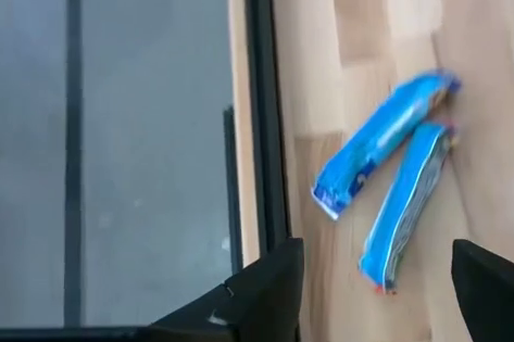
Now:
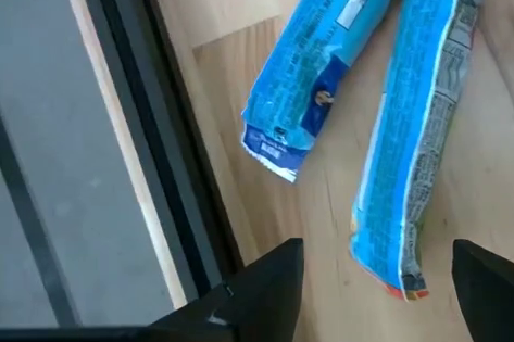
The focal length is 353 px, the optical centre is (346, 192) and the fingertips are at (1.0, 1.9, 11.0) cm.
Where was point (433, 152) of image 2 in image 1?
[412, 217]
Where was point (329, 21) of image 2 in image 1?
[372, 143]
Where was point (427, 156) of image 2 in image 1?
[408, 218]
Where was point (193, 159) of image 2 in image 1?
[283, 194]
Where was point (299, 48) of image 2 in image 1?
[354, 152]
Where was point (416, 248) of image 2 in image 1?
[396, 268]
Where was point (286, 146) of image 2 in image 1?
[337, 199]
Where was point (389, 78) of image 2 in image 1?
[397, 175]
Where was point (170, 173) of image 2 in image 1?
[270, 195]
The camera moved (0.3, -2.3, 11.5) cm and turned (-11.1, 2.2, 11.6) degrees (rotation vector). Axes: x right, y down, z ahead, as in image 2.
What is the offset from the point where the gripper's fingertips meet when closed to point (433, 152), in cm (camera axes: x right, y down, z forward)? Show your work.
Match in image 1: (412, 217)
Lens distortion: small
With the camera's turn undone = (412, 217) rotated by (11.1, -2.2, -11.6) degrees = (395, 136)
Shift in x = 395 - 433 = -38 px
Pixels from centre = 395 - 346 = 49 px
Depth = (focal length * move right - pixels from centre * move ahead) / shift = (353 * 0.3 - 49 * 11.5) / (-38) = (105.9 - 563.5) / (-38) = -457.6 / (-38) = 12.0 cm
Right of the camera = (x - centre x) * depth / focal length = (433 - 346) * 12.0 / 353 = 3.0 cm
Down from the camera = (y - centre y) * depth / focal length = (152 - 192) * 12.0 / 353 = -1.4 cm
From the fingertips = (right, down, depth) - fingertips = (3.0, -1.4, 12.0) - (1.0, 1.9, 11.0) = (2.0, -3.3, 1.0) cm
Between the fingers? no
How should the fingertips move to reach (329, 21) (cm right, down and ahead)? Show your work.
Match in image 1: (372, 143)
Lens distortion: small
With the camera's turn undone = (372, 143) rotated by (11.1, -2.2, -11.6) degrees = (341, 68)
Shift in y = 68 - 21 = 47 px
Pixels from centre = 68 - 192 = -124 px
Depth = (focal length * move down - pixels from centre * move ahead) / shift = (353 * (-2.3) - (-124) * 11.5) / 47 = (-811.9 - (-1426)) / 47 = 614.1 / 47 = 13.1 cm
Right of the camera = (x - centre x) * depth / focal length = (329 - 346) * 13.1 / 353 = -0.6 cm
Down from the camera = (y - centre y) * depth / focal length = (21 - 192) * 13.1 / 353 = -6.3 cm
From the fingertips = (right, down, depth) - fingertips = (-0.6, -6.3, 13.1) - (1.0, 1.9, 11.0) = (-1.6, -8.2, 2.1) cm
Between the fingers? no
